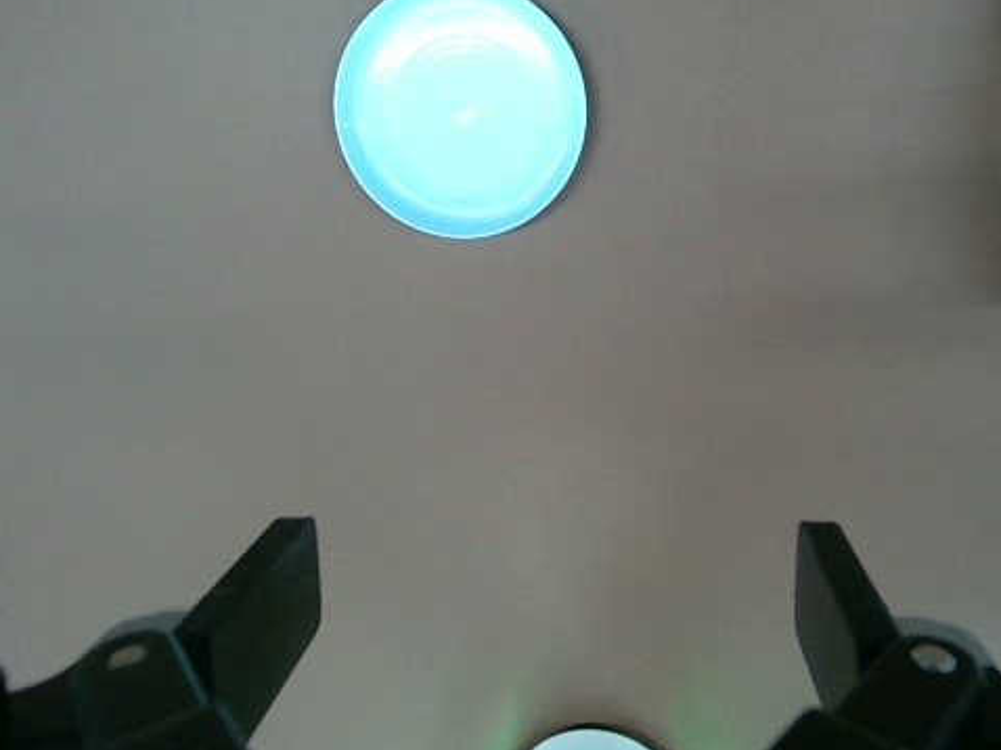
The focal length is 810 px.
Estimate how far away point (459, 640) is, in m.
0.70
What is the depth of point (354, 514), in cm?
67.9
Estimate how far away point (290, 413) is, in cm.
66.4
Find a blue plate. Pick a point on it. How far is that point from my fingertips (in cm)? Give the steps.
Where the fingertips would meet: pixel (556, 567), depth ≈ 16.4 cm
Blue plate: pixel (459, 82), depth ≈ 59.5 cm
Ahead = object depth − fingertip depth = 59.5 − 16.4 = 43.1 cm
Right of the fingertips ≈ -9.8 cm
Down from the fingertips ≈ -19.2 cm
Straight-line distance = √(ahead² + right² + down²) = √(43.1² + (-9.8)² + (-19.2)²) = 48.2 cm
